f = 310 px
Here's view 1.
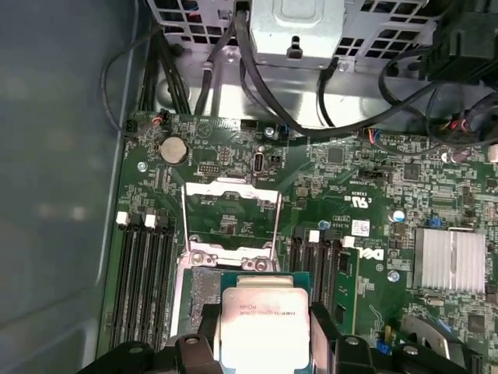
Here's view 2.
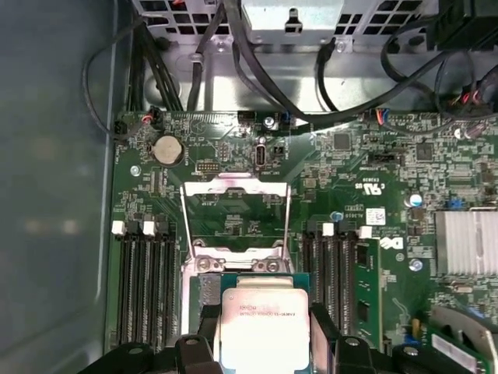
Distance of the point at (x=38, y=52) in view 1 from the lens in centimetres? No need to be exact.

15 centimeters from the camera.

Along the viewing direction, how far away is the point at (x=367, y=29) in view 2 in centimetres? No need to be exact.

Maybe 23 centimeters.

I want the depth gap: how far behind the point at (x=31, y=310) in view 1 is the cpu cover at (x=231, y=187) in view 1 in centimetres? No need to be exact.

My estimate is 8 centimeters.

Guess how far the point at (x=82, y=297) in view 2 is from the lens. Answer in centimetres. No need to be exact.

It's about 19 centimeters away.

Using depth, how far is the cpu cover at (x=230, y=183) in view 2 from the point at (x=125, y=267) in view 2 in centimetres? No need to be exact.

About 9 centimeters, straight-line.

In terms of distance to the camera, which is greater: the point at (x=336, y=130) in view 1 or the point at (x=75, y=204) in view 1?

The point at (x=336, y=130) in view 1 sits farther back.

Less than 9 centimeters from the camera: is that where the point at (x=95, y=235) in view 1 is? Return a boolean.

false

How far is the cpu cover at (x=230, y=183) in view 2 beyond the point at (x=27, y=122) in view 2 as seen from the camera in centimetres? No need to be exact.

Roughly 8 centimeters farther from the camera.

